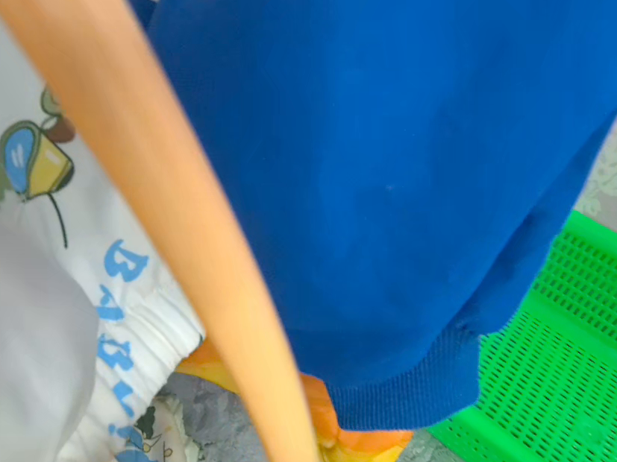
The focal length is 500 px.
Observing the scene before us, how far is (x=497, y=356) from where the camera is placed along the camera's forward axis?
1.574ft

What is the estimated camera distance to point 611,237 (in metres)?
0.475

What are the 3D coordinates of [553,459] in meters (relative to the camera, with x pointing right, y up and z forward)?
(0.205, -0.180, 0.417)

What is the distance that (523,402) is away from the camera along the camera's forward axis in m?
0.451

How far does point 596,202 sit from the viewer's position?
480 mm

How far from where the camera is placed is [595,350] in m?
0.504

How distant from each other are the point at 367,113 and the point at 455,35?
21 millimetres

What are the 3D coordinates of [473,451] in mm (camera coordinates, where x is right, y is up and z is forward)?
(125, -157, 376)

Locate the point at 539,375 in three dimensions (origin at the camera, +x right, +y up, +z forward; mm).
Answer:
(217, -128, 472)

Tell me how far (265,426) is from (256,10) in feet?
0.218

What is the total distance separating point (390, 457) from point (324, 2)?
23.2 centimetres

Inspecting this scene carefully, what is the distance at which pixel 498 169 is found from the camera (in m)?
0.119

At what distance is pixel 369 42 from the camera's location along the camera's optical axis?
9.2 centimetres

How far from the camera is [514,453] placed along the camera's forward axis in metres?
0.323

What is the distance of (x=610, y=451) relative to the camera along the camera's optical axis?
1.422 ft
